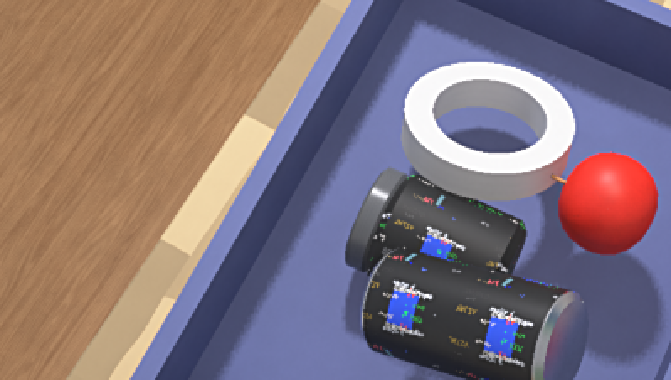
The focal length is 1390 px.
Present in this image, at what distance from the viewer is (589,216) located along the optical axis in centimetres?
85.9

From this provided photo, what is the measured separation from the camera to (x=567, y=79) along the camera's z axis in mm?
1000

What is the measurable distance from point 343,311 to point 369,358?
37mm

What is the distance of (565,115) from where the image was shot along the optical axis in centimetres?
91.3

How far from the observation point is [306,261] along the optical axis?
939mm

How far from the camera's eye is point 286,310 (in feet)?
3.03

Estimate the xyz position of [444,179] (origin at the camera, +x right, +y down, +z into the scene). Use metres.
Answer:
(0.070, -0.007, 0.883)

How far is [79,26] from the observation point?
203.7cm

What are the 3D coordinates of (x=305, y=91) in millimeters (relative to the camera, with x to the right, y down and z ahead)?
(-20, -64, 913)

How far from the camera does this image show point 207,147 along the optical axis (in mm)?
1951

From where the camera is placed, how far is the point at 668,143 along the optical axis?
3.206ft
